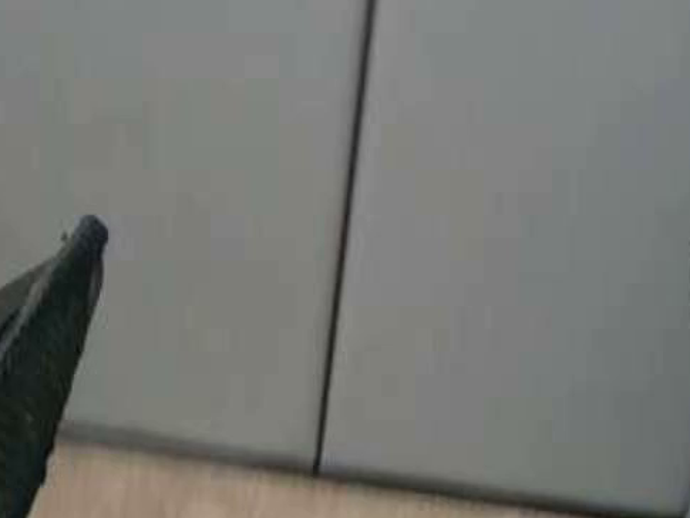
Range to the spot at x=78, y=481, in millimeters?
Approximately 673mm.
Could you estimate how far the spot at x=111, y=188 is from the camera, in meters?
Approximately 0.628m.
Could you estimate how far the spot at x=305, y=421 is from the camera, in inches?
Approximately 27.8in.
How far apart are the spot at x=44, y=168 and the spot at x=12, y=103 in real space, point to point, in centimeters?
Approximately 5.0cm.
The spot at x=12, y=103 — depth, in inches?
Approximately 23.7in.
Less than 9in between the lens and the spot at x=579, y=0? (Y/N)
N.
